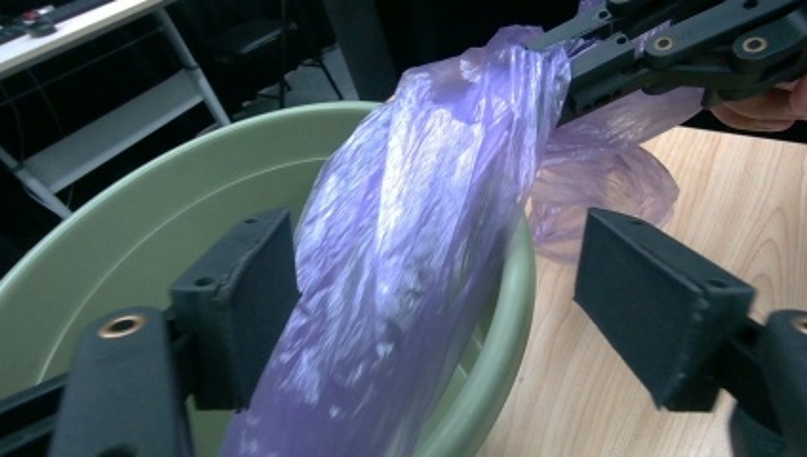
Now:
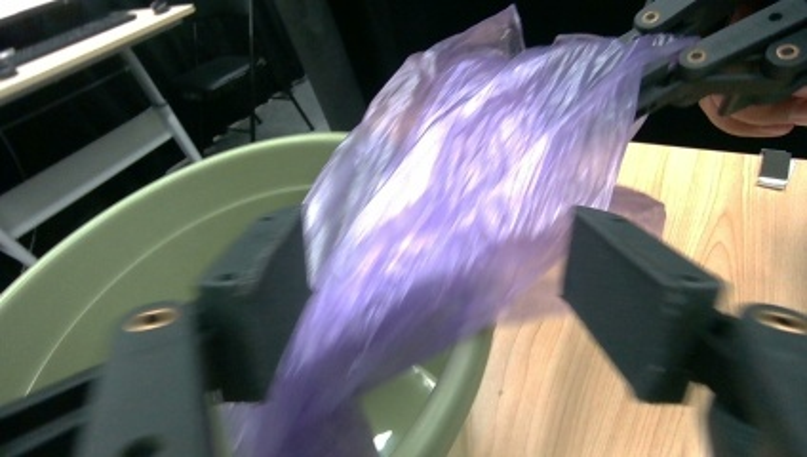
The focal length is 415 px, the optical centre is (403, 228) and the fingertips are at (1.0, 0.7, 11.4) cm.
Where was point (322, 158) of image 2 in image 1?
[346, 131]
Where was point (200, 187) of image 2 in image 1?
[223, 154]
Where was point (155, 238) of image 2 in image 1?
[177, 204]
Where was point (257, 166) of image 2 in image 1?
[282, 134]
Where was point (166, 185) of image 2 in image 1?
[187, 151]
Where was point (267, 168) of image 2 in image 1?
[291, 137]
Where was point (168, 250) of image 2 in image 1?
[190, 216]
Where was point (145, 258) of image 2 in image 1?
[167, 223]
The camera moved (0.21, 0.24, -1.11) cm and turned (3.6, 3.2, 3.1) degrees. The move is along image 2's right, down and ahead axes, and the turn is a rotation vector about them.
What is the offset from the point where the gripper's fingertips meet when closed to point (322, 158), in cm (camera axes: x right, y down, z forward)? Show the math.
Same point in image 1: (346, 131)
Lens distortion: small
With the camera's turn undone = (346, 131) rotated by (-3.6, -3.2, -3.1) degrees = (319, 161)
Parallax in x = 319 − 322 = -3 px, too small to triangulate
Depth ≈ 23.4 cm
Right of the camera = (x − centre x) × depth ÷ focal length = (322 − 403) × 23.4 ÷ 415 = -4.6 cm
Down from the camera = (y − centre y) × depth ÷ focal length = (158 − 228) × 23.4 ÷ 415 = -3.9 cm
From the fingertips = (right, down, depth) − fingertips = (-4.6, -3.9, 23.4) − (1.0, 0.7, 11.4) = (-5.6, -4.6, 12.0) cm
Between the fingers? no
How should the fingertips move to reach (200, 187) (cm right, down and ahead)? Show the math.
Same point in image 1: (223, 154)
Lens distortion: small
With the camera's turn undone = (223, 154) rotated by (-3.6, -3.2, -3.1) degrees = (193, 190)
Parallax in x = 193 − 200 = -7 px, too small to triangulate
Depth ≈ 24.2 cm
Right of the camera = (x − centre x) × depth ÷ focal length = (200 − 403) × 24.2 ÷ 415 = -11.8 cm
Down from the camera = (y − centre y) × depth ÷ focal length = (187 − 228) × 24.2 ÷ 415 = -2.4 cm
From the fingertips = (right, down, depth) − fingertips = (-11.8, -2.4, 24.2) − (1.0, 0.7, 11.4) = (-12.8, -3.1, 12.8) cm
Between the fingers? no
